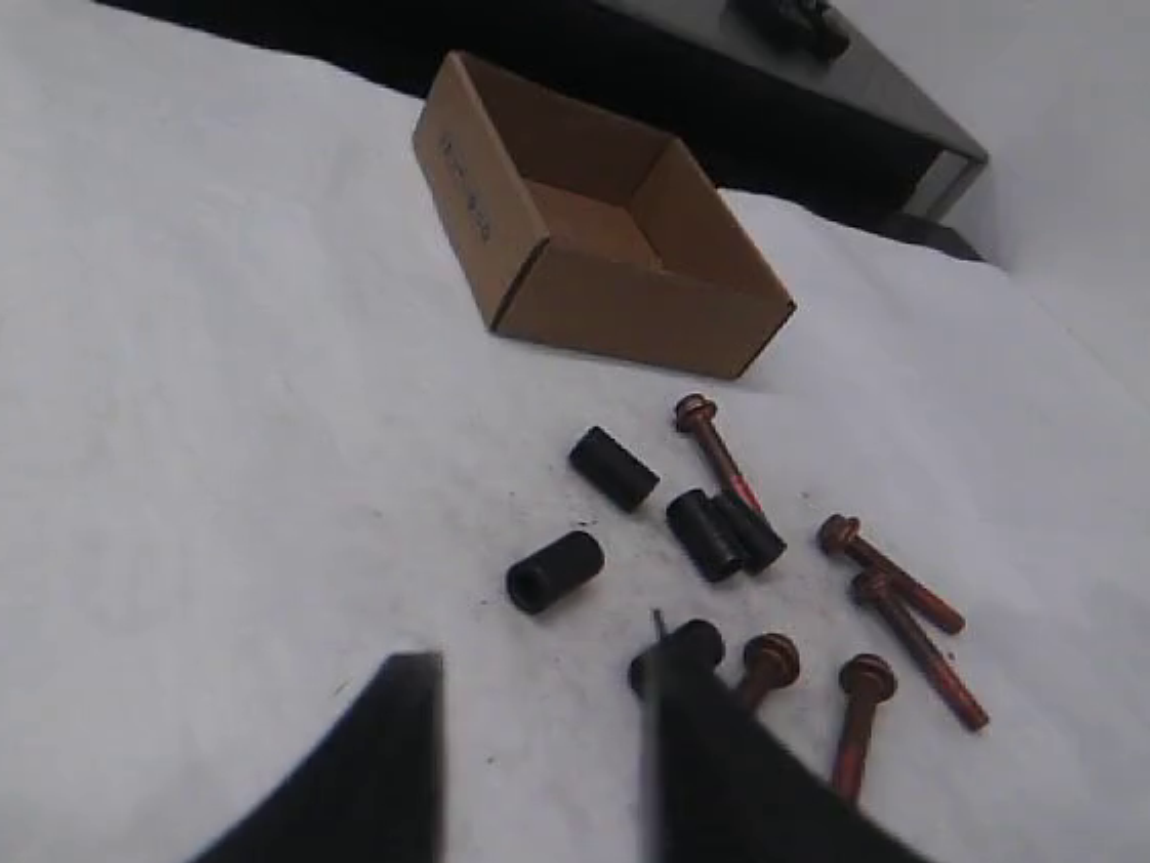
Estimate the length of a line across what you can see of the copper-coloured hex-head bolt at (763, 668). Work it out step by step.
Real size ≈ 1.7 cm
Edge pixels: (746, 646), (779, 688)
Size in pixels = √((779 − 746)² + (688 − 646)²) = 53 px
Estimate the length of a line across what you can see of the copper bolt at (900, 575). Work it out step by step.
Real size ≈ 6.6 cm
Edge pixels: (824, 525), (958, 613)
Size in pixels = √((958 − 824)² + (613 − 525)²) = 160 px
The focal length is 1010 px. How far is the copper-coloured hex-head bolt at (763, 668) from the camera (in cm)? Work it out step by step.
Depth = focal length × real size / size in pixels = 1010 × 1.7 / 53 = 32.4 cm
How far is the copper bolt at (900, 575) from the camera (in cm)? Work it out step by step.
Depth = focal length × real size / size in pixels = 1010 × 6.6 / 160 = 41.7 cm
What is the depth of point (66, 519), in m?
0.255
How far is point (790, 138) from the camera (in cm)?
79.1
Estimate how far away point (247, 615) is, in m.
0.261
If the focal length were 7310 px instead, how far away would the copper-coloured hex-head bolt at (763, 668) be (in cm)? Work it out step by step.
Depth = focal length × real size / size in pixels = 7310 × 1.7 / 53 = 234.5 cm
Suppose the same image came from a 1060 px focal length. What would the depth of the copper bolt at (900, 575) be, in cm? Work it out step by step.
Depth = focal length × real size / size in pixels = 1060 × 6.6 / 160 = 43.7 cm
